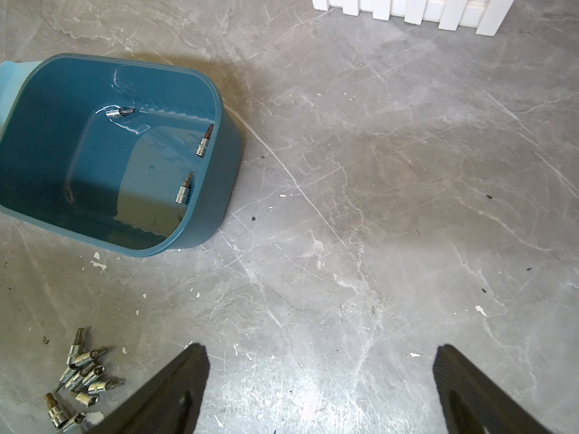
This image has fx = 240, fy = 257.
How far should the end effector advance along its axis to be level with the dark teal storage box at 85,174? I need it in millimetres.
233 mm
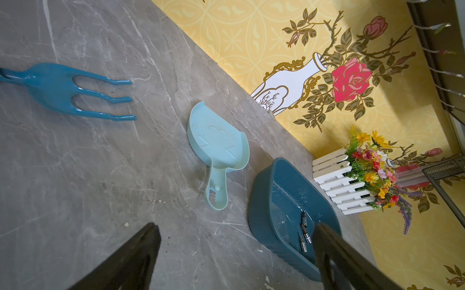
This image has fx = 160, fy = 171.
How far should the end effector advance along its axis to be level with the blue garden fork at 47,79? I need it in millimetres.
131 mm
